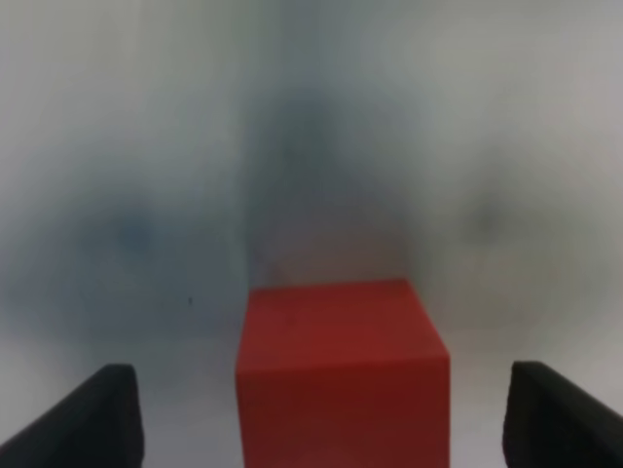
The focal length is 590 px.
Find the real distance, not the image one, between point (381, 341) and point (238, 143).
around 61mm
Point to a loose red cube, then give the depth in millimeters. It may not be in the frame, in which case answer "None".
(341, 374), 118mm
